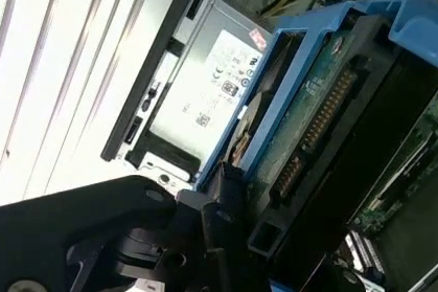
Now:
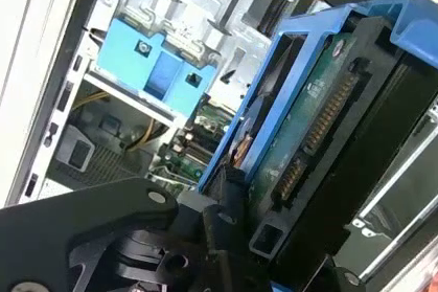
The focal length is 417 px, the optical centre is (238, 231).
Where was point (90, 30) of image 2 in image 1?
out of view
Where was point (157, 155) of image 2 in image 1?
hidden
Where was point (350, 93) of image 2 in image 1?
moved
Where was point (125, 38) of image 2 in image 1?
out of view
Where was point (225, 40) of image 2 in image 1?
out of view
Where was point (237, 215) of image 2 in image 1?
moved
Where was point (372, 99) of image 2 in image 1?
moved
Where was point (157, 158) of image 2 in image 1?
hidden
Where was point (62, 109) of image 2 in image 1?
out of view
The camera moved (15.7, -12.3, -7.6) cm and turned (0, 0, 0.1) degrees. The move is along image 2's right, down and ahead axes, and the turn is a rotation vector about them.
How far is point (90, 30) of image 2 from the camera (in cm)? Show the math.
Same point in image 1: out of view, so can't triangulate
Depth ~ 30.2 cm
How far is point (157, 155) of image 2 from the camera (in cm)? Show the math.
Same point in image 1: hidden, so can't triangulate
Depth ~ 52.2 cm
